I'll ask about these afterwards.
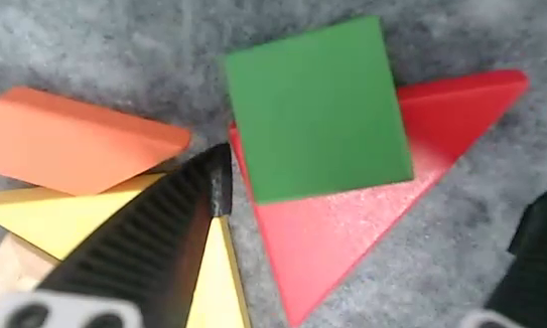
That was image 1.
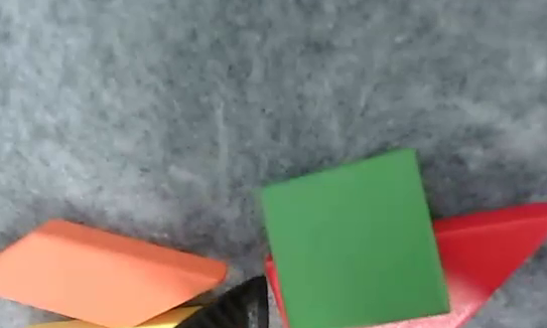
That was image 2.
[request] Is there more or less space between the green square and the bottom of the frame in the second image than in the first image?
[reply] less
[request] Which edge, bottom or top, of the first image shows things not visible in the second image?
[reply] bottom
